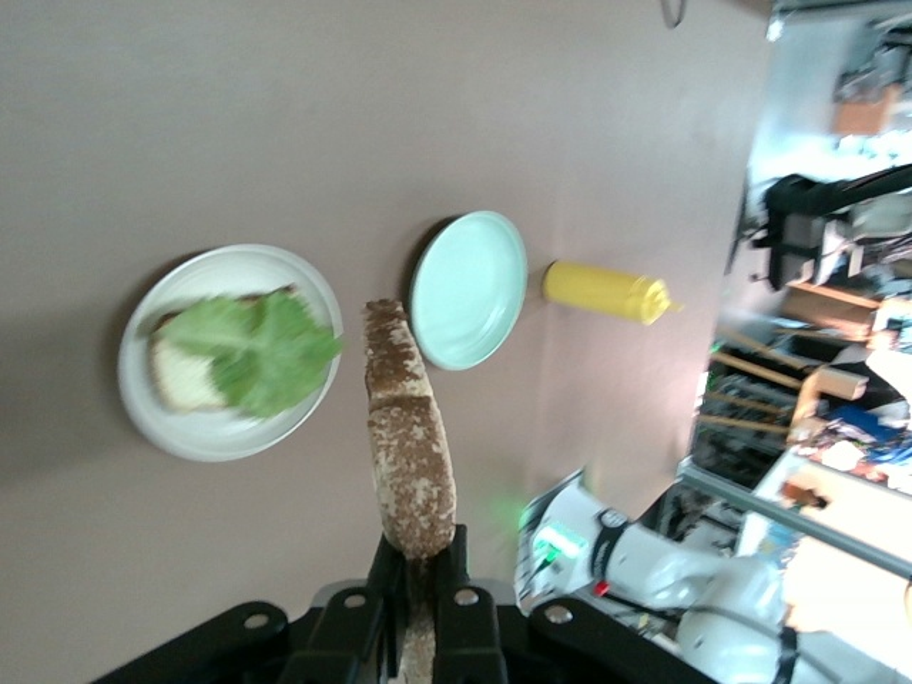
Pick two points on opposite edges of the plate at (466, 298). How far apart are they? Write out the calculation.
Physical size ≈ 20.2 cm
Edge pixels: (468, 214), (468, 368)
Size in the image = 368 - 214 = 154 px
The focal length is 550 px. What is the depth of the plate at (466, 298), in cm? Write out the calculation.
Distance from the camera = focal length · physical size / size in the image = 550 · 20.2 / 154 = 72.1 cm
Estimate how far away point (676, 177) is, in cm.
109.2
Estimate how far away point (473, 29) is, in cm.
62.1
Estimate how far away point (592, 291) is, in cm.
79.5
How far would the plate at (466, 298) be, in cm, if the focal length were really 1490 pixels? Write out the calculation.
Distance from the camera = focal length · physical size / size in the image = 1490 · 20.2 / 154 = 195.4 cm
